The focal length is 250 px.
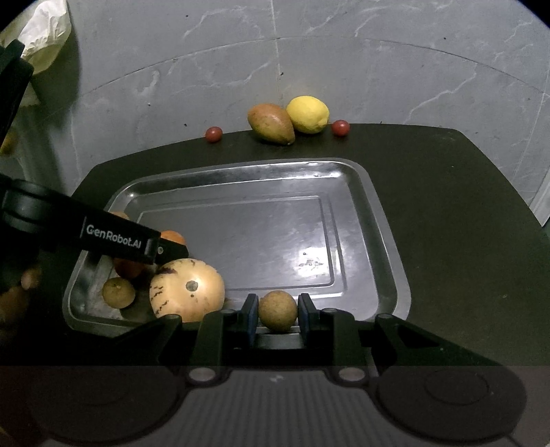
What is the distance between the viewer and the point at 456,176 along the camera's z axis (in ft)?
0.874

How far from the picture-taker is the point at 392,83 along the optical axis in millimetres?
315

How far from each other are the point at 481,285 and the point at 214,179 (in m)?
0.302

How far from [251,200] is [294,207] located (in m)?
0.047

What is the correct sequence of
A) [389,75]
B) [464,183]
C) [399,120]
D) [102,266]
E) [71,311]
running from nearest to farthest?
[71,311]
[102,266]
[464,183]
[389,75]
[399,120]

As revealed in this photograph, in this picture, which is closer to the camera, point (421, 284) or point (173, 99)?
point (421, 284)

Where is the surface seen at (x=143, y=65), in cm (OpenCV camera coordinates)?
(-20.2, -26.2, 27.7)

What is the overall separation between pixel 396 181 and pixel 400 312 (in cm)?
17.1

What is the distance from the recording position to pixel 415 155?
300mm

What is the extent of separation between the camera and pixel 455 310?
0.157 m

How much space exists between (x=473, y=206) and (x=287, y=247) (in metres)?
0.228

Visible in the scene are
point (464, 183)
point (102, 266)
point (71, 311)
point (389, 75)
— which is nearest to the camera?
point (71, 311)

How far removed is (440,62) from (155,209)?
0.481 metres

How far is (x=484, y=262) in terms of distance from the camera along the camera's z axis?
0.590 ft

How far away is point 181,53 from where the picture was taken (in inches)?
10.81

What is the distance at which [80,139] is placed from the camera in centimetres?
34.9

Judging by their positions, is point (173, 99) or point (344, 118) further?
point (344, 118)

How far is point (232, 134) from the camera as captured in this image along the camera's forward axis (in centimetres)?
37.8

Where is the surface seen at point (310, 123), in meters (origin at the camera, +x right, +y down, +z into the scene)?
(0.047, -0.157, 0.321)

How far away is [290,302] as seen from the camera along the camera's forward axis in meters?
0.141

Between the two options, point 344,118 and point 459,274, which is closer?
point 459,274

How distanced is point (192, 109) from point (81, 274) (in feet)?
0.952

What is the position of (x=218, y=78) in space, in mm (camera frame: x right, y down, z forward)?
(-86, -236, 314)
